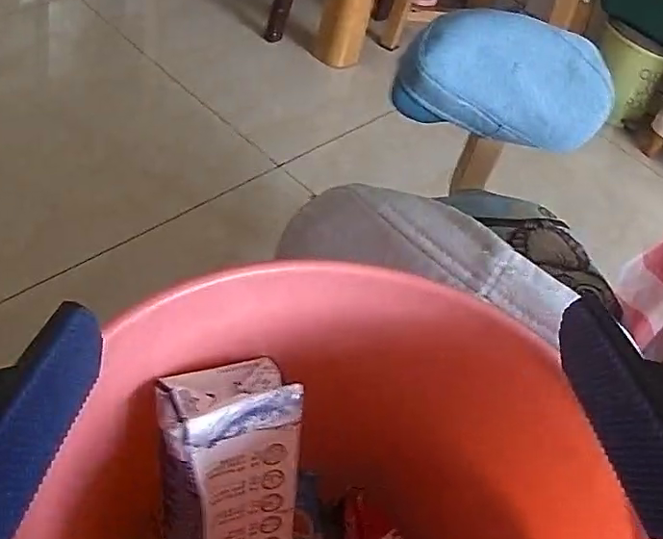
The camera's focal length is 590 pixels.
Compute the depth of the silver milk carton at pixel [231, 489] in camera coordinates. In cm, please. A rough figure will do. Format: JSON
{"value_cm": 23}
Compute the depth of the spot at pixel [639, 142] in camera coordinates. In cm, please. A rough figure will do. Format: JSON
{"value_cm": 140}
Compute the depth of the pink bin at pixel [524, 373] in camera coordinates. In cm, please. A rough figure will do. Format: JSON
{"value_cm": 22}
Compute the depth of the blue stool at pixel [505, 80] in camera coordinates. In cm, please. A rough figure will do. Format: JSON
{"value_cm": 55}
Compute the depth of the spot at pixel [603, 346] in camera coordinates. In cm, please. A rough figure will do. Format: JSON
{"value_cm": 10}
Compute the depth of the spot at pixel [58, 92] in camera coordinates. In cm, please. A rough figure will do. Format: JSON
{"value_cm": 105}
Is it the case that the spot at pixel [242, 271] lies farther from the camera than the spot at pixel [142, 217]? Format: JSON
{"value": false}
the depth at the spot at pixel [391, 166] in cm? A rough figure will do. Format: JSON
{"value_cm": 113}
